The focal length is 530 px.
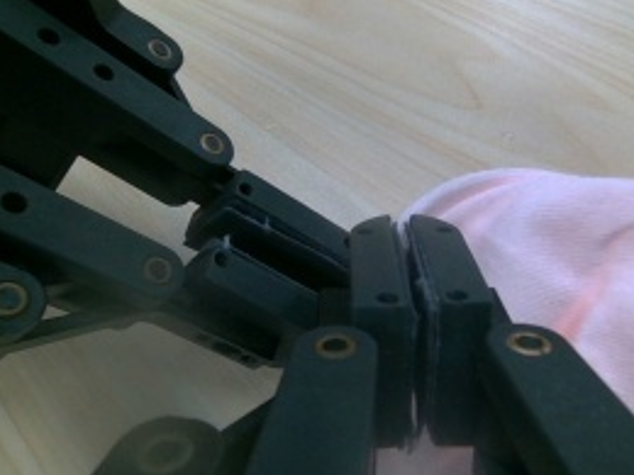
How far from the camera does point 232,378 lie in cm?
13.0

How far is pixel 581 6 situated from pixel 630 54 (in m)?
0.028

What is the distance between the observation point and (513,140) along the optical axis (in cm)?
15.0

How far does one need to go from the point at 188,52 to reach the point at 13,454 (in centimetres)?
14.5

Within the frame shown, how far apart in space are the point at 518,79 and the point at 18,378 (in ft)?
0.546

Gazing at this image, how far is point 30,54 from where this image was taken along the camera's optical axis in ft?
0.311

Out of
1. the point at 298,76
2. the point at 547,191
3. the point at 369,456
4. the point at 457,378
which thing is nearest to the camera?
the point at 369,456

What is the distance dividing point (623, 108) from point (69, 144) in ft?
0.477

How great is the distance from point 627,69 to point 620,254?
97 millimetres

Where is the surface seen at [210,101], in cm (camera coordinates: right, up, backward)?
(-3.6, 4.8, -18.7)

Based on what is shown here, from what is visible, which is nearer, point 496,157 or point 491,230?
point 491,230

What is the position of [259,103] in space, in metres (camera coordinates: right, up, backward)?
(-0.019, 0.046, -0.181)

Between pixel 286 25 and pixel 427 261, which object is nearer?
pixel 427 261

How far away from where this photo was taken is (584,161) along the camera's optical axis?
0.462ft

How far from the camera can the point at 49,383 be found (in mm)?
141

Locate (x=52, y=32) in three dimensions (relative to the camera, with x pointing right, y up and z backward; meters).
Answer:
(-0.047, 0.037, -0.098)

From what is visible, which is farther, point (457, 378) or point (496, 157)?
point (496, 157)

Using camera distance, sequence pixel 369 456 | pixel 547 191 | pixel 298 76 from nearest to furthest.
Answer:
pixel 369 456, pixel 547 191, pixel 298 76

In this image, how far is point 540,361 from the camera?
0.201 ft

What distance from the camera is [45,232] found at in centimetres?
8.2

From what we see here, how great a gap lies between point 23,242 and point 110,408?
2.64 inches

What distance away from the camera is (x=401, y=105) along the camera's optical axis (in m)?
0.166

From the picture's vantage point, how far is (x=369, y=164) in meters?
0.157
